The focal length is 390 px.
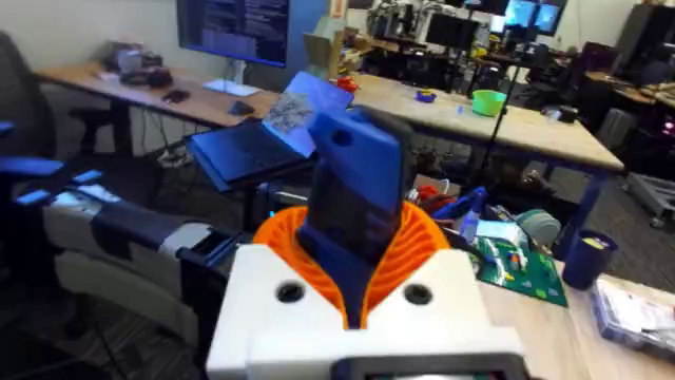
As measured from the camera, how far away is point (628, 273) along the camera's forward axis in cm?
226.2

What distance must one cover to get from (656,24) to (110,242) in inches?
299.67

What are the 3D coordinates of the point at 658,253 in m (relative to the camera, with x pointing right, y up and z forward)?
(2.081, -0.456, 2.531)

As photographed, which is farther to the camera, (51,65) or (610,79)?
(610,79)

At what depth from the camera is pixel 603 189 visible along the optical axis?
340.4cm

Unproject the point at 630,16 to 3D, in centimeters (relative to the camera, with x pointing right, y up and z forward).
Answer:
(458.2, 267.7, 612.3)

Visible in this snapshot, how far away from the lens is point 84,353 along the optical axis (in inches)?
59.61

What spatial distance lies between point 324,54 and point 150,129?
148.4cm

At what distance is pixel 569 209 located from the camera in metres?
1.946

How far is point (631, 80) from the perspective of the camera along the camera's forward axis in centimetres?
525.5

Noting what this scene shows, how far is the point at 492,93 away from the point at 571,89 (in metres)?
3.993

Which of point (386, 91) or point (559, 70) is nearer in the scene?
point (386, 91)

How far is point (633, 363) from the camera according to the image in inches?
23.22

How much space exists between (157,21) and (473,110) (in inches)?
83.23

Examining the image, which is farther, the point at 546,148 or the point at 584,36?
the point at 584,36

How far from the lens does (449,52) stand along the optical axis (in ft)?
16.568

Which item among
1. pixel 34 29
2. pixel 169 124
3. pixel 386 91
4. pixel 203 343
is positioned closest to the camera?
pixel 203 343

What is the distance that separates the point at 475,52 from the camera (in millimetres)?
4942

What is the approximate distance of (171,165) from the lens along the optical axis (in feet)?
9.338

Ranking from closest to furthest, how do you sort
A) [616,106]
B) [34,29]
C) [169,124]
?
[34,29]
[169,124]
[616,106]

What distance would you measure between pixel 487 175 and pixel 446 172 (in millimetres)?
360

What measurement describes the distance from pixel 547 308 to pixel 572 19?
287.42 inches

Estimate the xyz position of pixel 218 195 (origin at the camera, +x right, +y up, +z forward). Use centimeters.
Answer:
(-82.9, -7.6, 259.6)
